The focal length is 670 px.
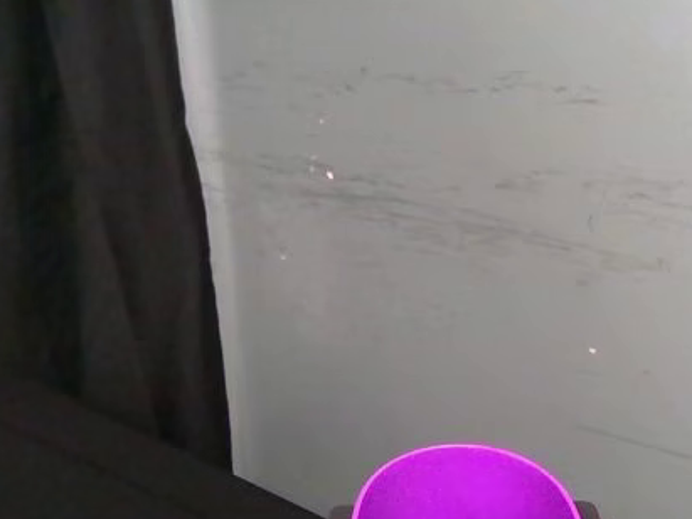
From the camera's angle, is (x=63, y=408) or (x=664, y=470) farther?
(x=63, y=408)

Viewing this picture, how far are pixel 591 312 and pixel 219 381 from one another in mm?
534

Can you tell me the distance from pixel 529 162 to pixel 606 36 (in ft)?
0.417

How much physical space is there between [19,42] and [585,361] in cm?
65.6

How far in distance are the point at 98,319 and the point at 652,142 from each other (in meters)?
0.666

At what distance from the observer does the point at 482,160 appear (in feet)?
2.132

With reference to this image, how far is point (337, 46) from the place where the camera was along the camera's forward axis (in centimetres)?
72.0

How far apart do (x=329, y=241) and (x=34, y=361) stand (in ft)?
1.234

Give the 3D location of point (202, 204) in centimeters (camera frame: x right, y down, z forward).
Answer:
(-17.8, -6.7, 86.6)

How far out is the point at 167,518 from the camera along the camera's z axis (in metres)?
0.503

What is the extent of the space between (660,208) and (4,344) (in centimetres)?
71.2

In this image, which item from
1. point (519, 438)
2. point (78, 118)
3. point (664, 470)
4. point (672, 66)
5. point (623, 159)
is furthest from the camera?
point (78, 118)

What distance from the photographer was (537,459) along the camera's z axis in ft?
2.315

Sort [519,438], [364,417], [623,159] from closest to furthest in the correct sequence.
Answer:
[623,159] → [519,438] → [364,417]

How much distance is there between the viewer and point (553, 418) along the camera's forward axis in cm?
68.0

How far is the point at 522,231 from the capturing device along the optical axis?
25.28 inches

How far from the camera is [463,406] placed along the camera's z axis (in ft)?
2.459

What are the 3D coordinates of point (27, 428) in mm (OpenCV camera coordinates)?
(-295, 158, 634)

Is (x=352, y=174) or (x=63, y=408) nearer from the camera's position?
(x=63, y=408)

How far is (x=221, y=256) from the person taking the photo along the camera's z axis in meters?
0.922

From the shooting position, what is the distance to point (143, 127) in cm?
80.8

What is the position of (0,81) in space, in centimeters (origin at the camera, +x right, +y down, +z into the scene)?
(-34.5, -17.7, 71.8)

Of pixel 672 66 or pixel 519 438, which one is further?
pixel 519 438
